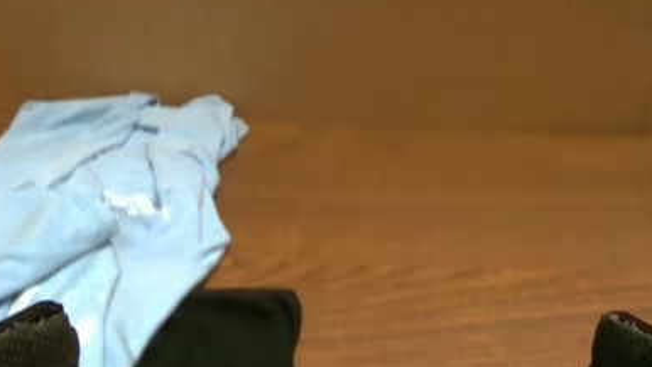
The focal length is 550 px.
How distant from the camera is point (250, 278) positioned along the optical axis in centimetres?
39.8

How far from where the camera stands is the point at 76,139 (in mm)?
550

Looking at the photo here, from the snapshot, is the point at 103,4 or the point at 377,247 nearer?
the point at 377,247

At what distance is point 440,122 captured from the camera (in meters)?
0.629

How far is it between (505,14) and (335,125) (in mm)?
220

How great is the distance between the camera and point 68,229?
1.148 feet

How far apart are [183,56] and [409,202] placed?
0.978ft

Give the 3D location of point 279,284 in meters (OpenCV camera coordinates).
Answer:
(-0.032, 0.070, 0.393)

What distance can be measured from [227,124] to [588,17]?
393mm

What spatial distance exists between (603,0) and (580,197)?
20.8cm

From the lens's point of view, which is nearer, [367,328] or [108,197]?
[367,328]

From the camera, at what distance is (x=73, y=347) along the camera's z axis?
0.101 meters

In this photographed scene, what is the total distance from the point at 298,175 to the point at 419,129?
0.562 feet

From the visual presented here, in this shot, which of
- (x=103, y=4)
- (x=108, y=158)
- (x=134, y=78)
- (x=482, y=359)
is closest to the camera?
(x=482, y=359)

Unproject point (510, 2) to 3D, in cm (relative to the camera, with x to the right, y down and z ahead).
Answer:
(18.9, -18.5, 54.4)

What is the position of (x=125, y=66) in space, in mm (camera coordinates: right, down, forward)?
(-223, -130, 606)

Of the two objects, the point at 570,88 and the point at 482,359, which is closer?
the point at 482,359

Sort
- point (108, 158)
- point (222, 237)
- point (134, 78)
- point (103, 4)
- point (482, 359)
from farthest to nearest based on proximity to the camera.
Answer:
point (134, 78)
point (103, 4)
point (108, 158)
point (222, 237)
point (482, 359)

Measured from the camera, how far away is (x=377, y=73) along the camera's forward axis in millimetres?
596

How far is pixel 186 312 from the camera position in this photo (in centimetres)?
34.8

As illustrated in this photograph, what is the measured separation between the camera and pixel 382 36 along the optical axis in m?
0.571

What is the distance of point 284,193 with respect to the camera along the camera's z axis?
0.500 metres

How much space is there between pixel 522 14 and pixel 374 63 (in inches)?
6.37
